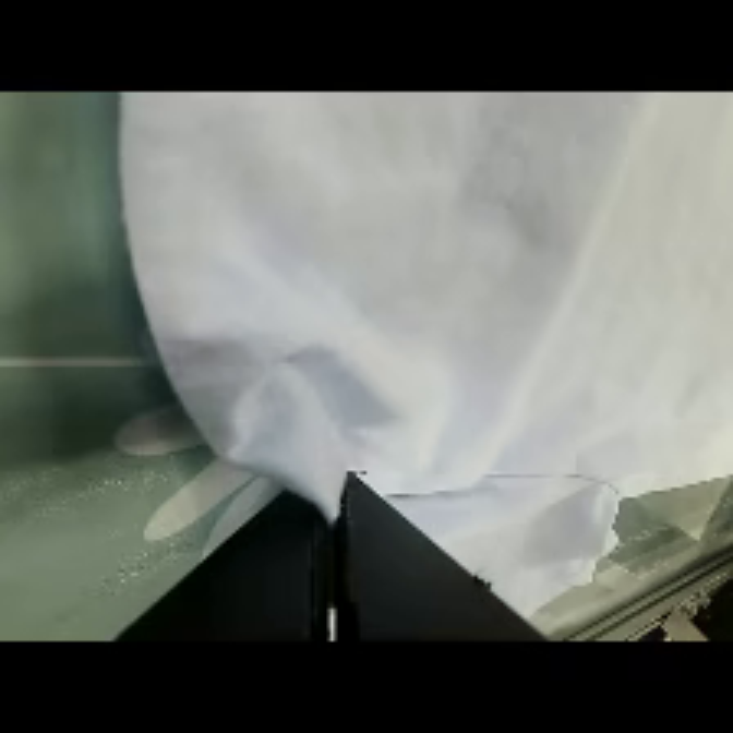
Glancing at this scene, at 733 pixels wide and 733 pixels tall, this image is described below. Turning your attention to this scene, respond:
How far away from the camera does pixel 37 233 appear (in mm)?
116

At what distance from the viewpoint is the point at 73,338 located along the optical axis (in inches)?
5.05

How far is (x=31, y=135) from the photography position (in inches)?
4.31

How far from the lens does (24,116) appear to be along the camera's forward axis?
108 millimetres

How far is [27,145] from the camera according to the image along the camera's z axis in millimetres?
110

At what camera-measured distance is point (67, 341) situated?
0.13 meters
